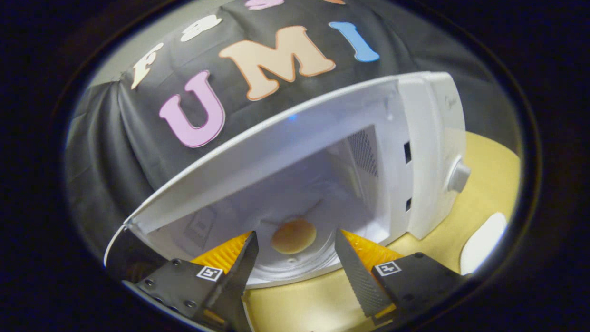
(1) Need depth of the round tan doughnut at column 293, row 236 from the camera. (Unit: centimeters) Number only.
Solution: 24.9
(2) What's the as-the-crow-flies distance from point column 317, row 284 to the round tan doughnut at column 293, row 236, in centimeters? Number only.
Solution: 11.5
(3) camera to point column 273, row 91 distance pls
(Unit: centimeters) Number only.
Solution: 48.0
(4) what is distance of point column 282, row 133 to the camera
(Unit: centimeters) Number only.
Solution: 9.3
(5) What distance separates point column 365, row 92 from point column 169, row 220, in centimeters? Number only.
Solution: 21.8
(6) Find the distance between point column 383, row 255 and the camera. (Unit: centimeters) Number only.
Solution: 7.7
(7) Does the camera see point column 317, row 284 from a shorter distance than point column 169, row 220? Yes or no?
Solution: no
